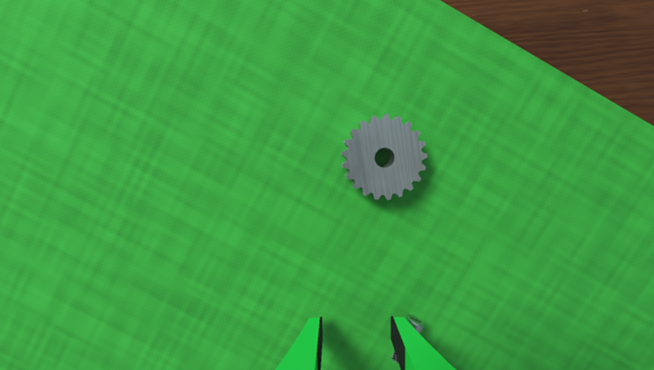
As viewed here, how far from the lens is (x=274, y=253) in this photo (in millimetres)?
152

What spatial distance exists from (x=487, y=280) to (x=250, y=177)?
0.132 m

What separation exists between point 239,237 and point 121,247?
61mm

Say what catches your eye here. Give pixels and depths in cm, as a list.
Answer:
- gear (398, 153): 13.5 cm

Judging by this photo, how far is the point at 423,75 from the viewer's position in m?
0.143

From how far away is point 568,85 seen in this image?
0.143 meters

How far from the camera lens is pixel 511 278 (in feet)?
0.501

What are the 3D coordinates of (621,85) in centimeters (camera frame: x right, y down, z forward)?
(14.3, -4.8, 14.4)

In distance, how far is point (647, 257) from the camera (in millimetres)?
151

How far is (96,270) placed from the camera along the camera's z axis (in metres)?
0.153

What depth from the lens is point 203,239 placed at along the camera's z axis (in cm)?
15.1

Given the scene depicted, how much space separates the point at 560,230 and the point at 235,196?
0.541ft

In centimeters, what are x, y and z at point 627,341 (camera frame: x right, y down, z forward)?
(15.8, 8.2, 15.6)

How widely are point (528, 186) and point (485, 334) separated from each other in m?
0.080

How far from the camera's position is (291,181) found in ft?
0.486
